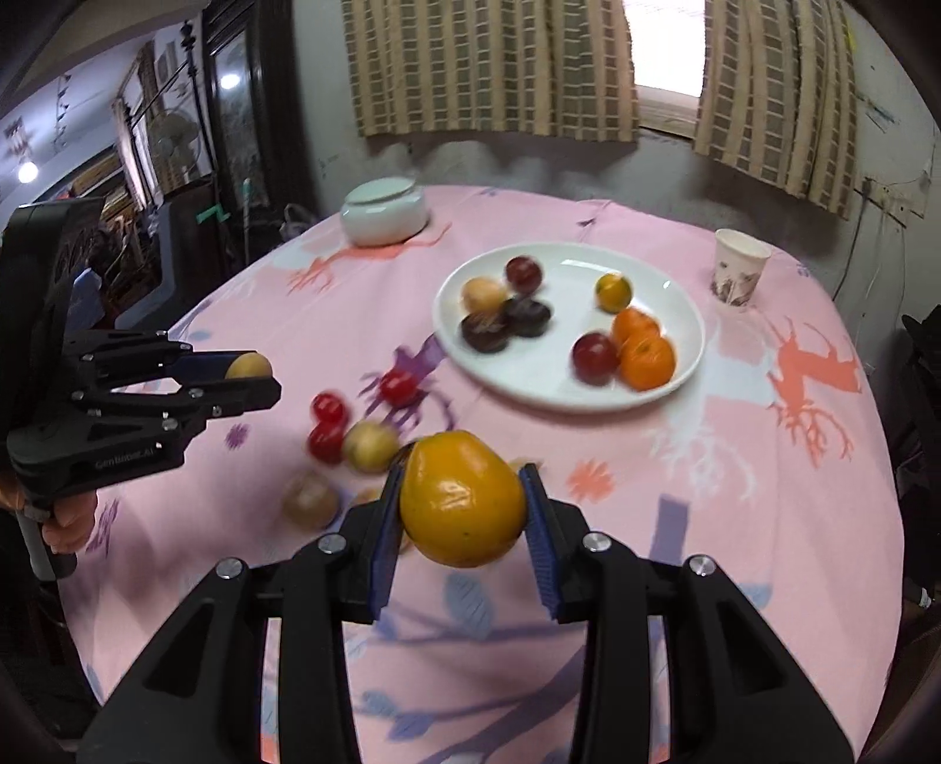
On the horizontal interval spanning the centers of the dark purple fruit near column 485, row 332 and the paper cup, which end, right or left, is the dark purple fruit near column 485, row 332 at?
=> left
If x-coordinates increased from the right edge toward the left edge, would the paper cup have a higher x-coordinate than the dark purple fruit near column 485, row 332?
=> no
